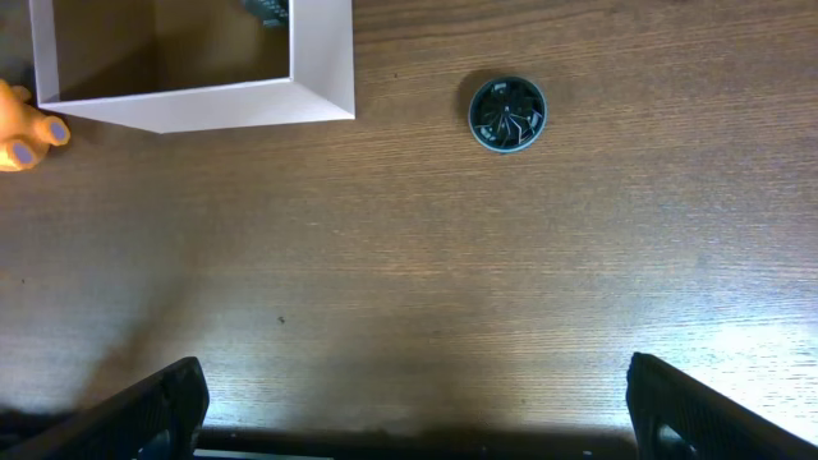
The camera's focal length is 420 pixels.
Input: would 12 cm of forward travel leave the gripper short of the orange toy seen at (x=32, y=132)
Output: yes
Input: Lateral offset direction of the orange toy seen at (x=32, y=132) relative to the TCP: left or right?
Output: left
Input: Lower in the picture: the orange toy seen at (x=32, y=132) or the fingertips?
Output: the fingertips
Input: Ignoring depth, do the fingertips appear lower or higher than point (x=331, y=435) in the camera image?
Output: higher
